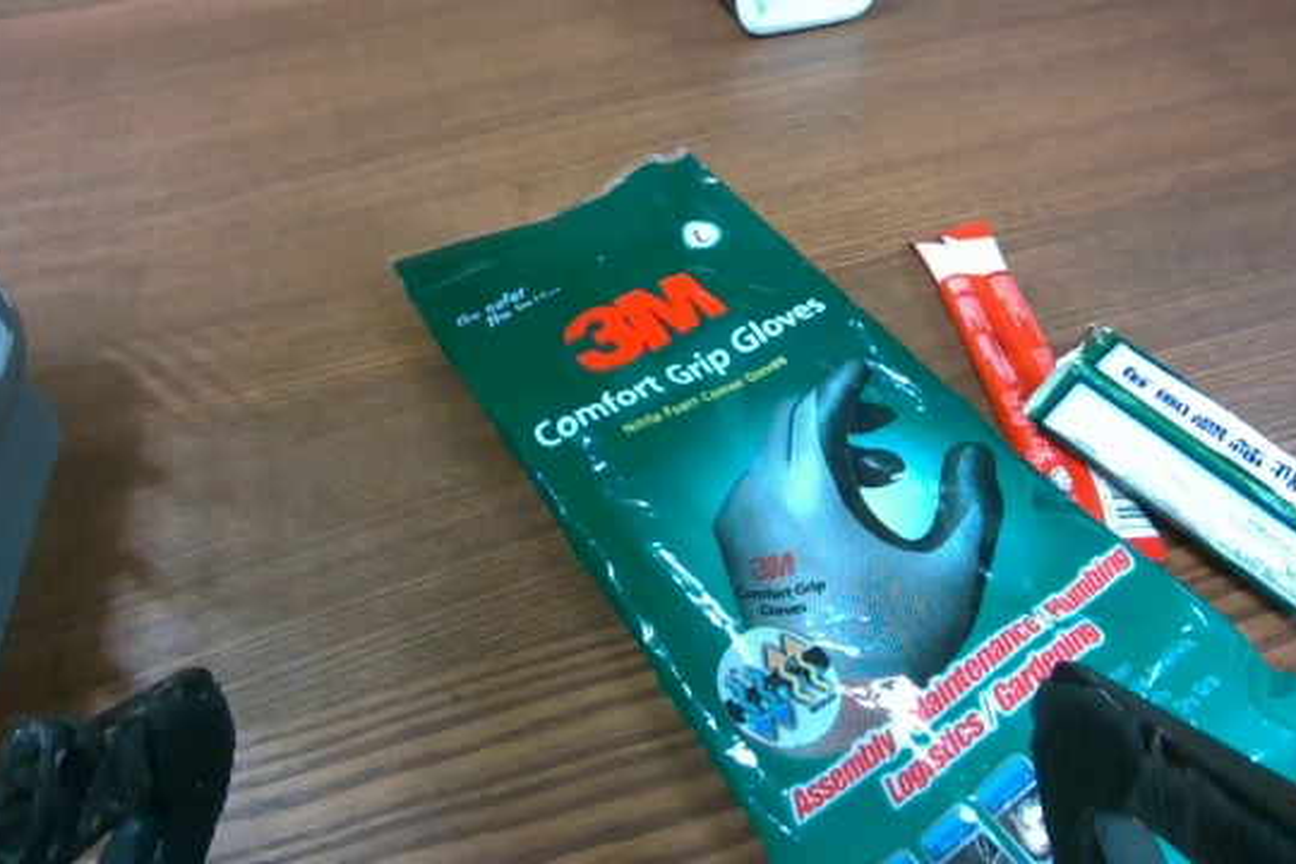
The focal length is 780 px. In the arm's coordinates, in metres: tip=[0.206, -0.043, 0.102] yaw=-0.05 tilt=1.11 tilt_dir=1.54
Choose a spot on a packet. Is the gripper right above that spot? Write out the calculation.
Packet: pixel (855, 577)
Where the gripper would land: below the image
Gap right in the image: about 0.058 m
Gap up in the image: about 0.070 m
Image right, in the arm's axes = (cos(yaw), sin(yaw)) = (cos(-0.05), sin(-0.05)) = (0.999, -0.050)
Image up, in the arm's axes = (-sin(yaw), cos(yaw)) = (0.050, 0.999)
Move = gap right * image right + gap up * image up = 0.058 * (0.999, -0.050) + 0.070 * (0.050, 0.999) = (0.061, 0.067) m
Target = tip + move = (0.206, -0.043) + (0.061, 0.067) = (0.267, 0.024) m
Distance to move = sqrt(0.061^2 + 0.067^2) = 0.091 m
Lined up (within 0.02 m)? 0.091 >= 0.02, so no
